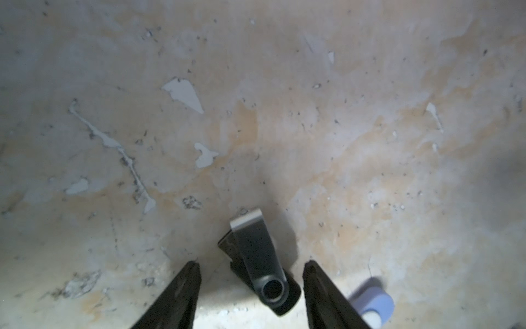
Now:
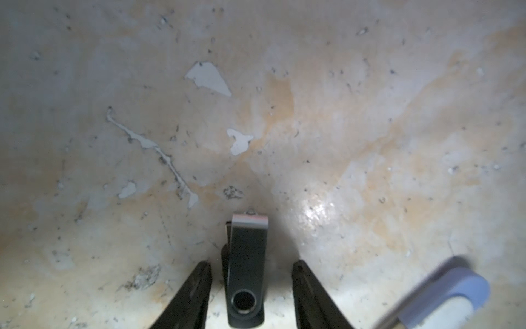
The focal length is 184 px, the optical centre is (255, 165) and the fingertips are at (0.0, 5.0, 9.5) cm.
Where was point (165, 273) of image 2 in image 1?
[105, 280]
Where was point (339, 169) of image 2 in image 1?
[289, 193]
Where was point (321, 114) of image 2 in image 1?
[279, 144]
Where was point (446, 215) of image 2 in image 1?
[367, 242]
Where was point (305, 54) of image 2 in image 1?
[272, 92]
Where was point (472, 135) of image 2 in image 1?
[388, 180]
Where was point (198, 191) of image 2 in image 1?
[157, 197]
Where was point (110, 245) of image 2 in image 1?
[42, 245]
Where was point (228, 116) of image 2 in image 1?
[197, 131]
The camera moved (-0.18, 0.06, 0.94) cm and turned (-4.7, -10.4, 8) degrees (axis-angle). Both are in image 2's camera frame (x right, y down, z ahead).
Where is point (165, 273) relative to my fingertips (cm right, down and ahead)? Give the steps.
Match in image 1: (105, 280)
Lens distortion: small
Corrected for the turn = (105, 280) rotated by (4.7, 10.4, -8) degrees = (172, 264)
Parallax in y = 264 - 273 = -9 px, too small to triangulate
Estimated depth ≈ 9.6 cm
Right of the camera ≈ -4.6 cm
Down from the camera ≈ 5.2 cm
From the fingertips = (right, down, depth) - fingertips = (-4.6, 5.2, 9.6) - (0.0, 5.0, 9.5) = (-4.6, 0.2, 0.1) cm
Between the fingers? maybe
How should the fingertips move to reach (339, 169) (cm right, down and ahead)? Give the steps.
Match in image 1: (289, 193)
Lens distortion: small
Corrected for the turn = (289, 193) rotated by (4.7, 10.4, -8) degrees = (327, 171)
Parallax in x = 327 - 339 = -12 px
Pixels from centre = 327 - 255 = 72 px
Depth = (focal length · move right - pixels from centre · move ahead) / parallax = (184 · (-0.18) - 72 · 0.94) / (-12) = (-33.12 - 67.68) / (-12) = -100.8 / (-12) = 8.4 cm
Right of the camera = (x - centre x) · depth / focal length = (339 - 255) · 8.4 / 184 = 3.8 cm
Down from the camera = (y - centre y) · depth / focal length = (169 - 165) · 8.4 / 184 = 0.2 cm
From the fingertips = (right, down, depth) - fingertips = (3.8, 0.2, 8.4) - (0.0, 5.0, 9.5) = (3.8, -4.8, -1.1) cm
Between the fingers? no
